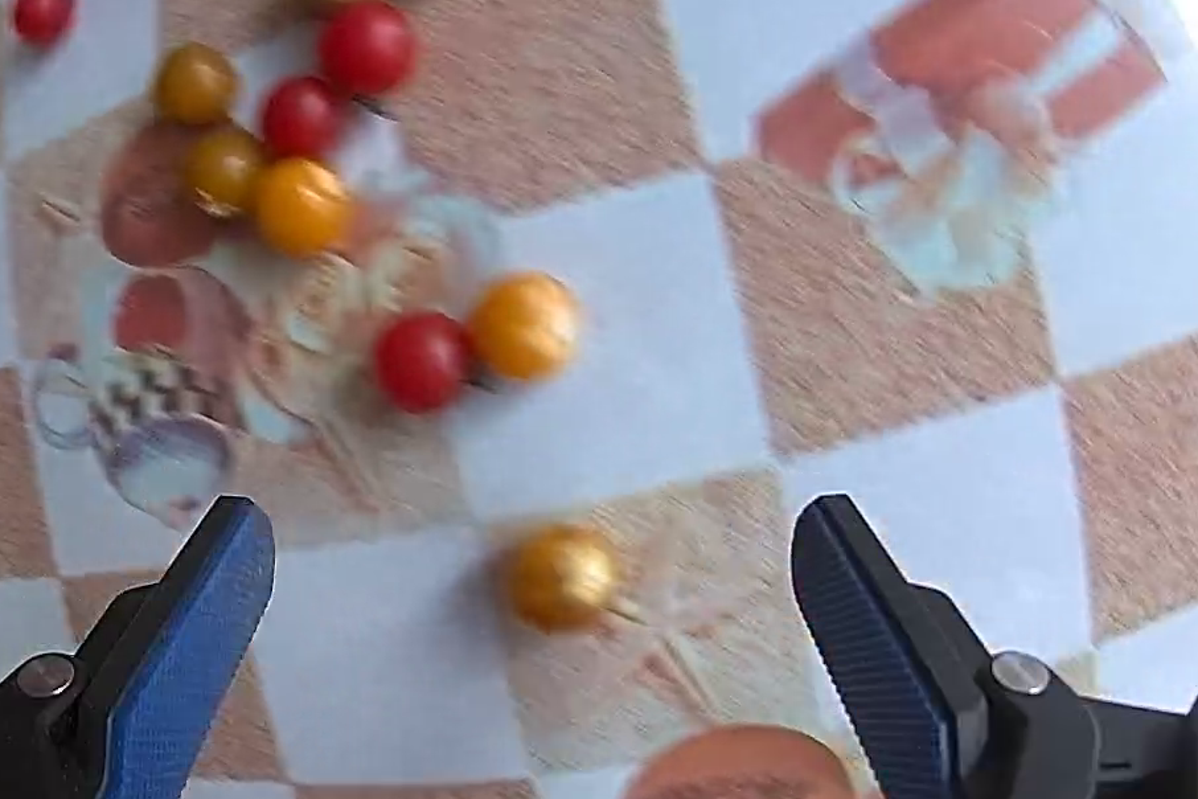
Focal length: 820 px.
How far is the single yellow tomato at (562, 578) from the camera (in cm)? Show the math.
Physical size ≈ 2.5 cm
Edge pixels: (495, 578), (620, 578)
Apparent size = 620 − 495 = 125 px
Depth = focal length × physical size ÷ apparent size = 820 × 2.5 ÷ 125 = 16.4 cm
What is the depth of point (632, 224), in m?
0.170
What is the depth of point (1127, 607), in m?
0.136
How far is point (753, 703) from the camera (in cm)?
15.5
